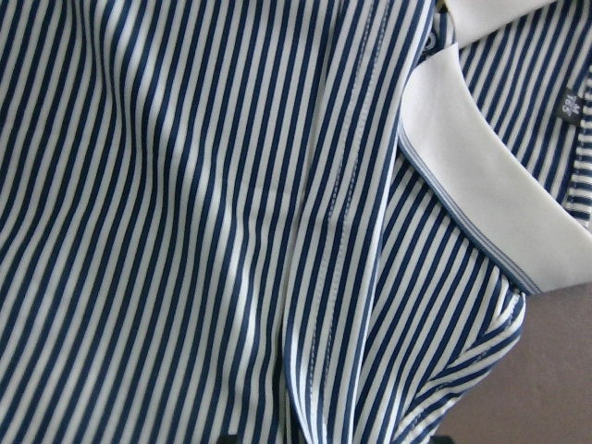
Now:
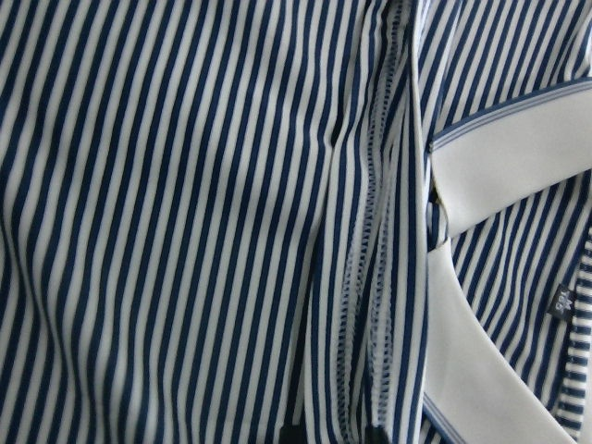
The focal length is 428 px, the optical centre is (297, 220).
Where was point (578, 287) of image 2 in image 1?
[587, 94]
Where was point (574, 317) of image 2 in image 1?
[582, 121]
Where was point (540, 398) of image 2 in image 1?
[549, 192]
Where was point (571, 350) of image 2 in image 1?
[579, 149]
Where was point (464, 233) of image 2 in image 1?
[474, 50]
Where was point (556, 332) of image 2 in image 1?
[565, 136]
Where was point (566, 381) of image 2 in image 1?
[574, 177]
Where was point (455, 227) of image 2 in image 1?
[463, 34]
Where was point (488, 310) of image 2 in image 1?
[497, 114]
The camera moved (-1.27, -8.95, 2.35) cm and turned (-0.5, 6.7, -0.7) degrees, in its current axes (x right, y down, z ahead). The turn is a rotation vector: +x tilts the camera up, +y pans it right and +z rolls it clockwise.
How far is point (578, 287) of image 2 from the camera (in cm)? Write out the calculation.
Match in image 1: (587, 94)
Lens distortion: small
Without the rotation = (587, 94) rotated by (0.5, -6.7, 0.7) degrees = (521, 102)
Parallax in y = 102 − 287 = -185 px
Pixels from centre = 102 − 220 = -118 px
Depth = (focal length × move down − pixels from centre × move ahead) / parallax = (428 × (-8.95) − (-118) × 2.35) / (-185) = (-3830.6 − (-277.3)) / (-185) = -3553.3 / (-185) = 19.2 cm
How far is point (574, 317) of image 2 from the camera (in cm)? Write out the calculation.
Match in image 1: (582, 121)
Lens distortion: small
Without the rotation = (582, 121) rotated by (0.5, -6.7, 0.7) degrees = (516, 127)
Parallax in y = 127 − 317 = -190 px
Pixels from centre = 127 − 220 = -93 px
Depth = (focal length × move down − pixels from centre × move ahead) / parallax = (428 × (-8.95) − (-93) × 2.35) / (-190) = (-3830.6 − (-218.55)) / (-190) = -3612.05 / (-190) = 19.0 cm
